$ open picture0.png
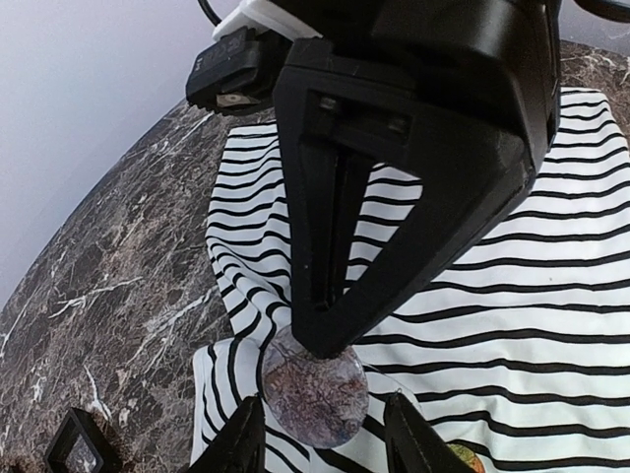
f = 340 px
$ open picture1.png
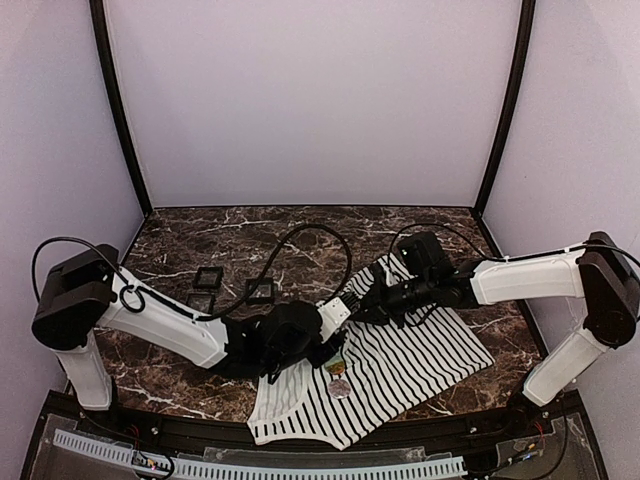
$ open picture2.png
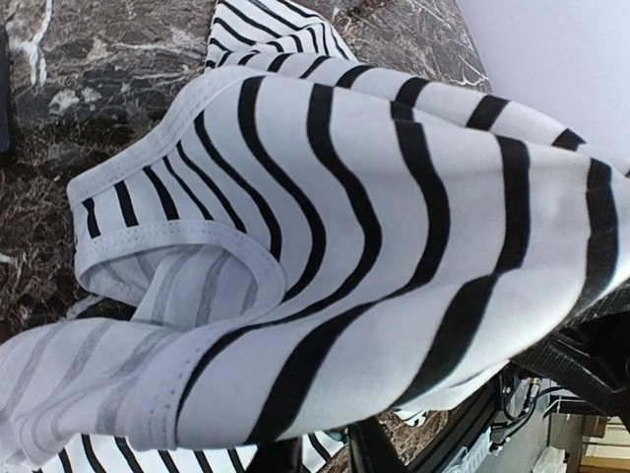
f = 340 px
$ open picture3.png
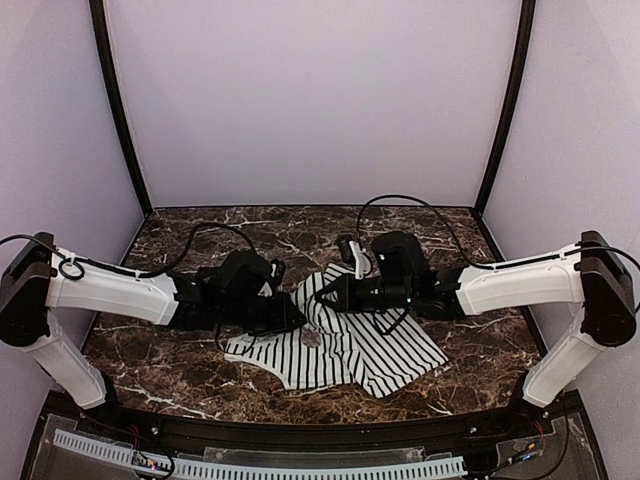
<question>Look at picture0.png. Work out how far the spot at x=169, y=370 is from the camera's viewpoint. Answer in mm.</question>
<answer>about 226 millimeters</answer>
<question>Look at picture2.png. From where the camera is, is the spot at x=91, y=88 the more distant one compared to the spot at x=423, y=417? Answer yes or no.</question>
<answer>no</answer>
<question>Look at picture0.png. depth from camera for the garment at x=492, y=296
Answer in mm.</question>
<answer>about 178 millimeters</answer>
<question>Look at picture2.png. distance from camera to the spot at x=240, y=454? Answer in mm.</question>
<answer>about 157 millimeters</answer>
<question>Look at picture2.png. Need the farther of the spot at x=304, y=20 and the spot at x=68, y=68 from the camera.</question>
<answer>the spot at x=304, y=20</answer>
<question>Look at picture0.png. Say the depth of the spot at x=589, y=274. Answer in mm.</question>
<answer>about 158 millimeters</answer>
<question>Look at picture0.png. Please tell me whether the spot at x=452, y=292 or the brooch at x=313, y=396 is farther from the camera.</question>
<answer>the spot at x=452, y=292</answer>
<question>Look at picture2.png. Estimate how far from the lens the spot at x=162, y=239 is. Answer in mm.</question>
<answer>about 114 millimeters</answer>
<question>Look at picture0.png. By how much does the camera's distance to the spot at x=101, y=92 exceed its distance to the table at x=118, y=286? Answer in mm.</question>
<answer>about 148 millimeters</answer>
